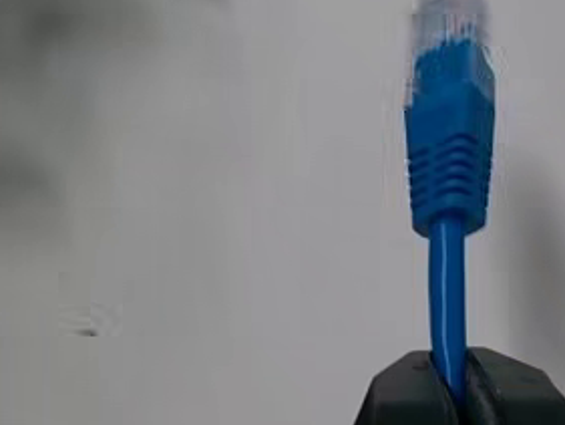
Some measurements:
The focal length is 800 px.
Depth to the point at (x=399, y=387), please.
I'd say 3.1 inches.

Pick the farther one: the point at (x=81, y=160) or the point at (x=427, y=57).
Farther: the point at (x=81, y=160)

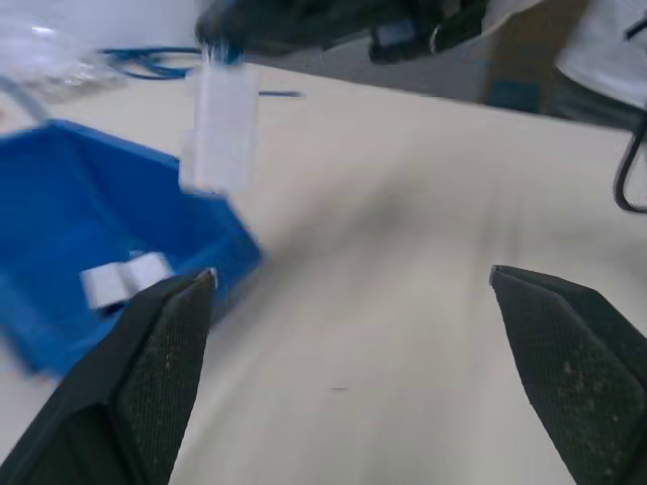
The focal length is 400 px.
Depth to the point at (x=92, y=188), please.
I'd say 11.4 inches.

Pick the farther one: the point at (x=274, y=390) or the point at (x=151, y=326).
Farther: the point at (x=274, y=390)

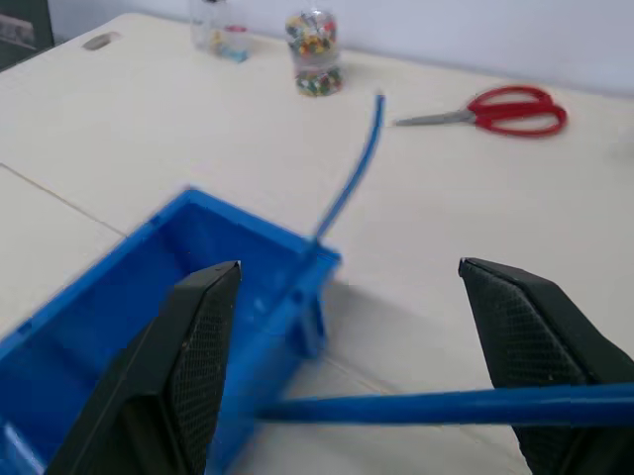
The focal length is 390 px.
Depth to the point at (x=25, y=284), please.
I'd say 13.1 inches.

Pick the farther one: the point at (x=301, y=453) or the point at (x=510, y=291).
Farther: the point at (x=301, y=453)

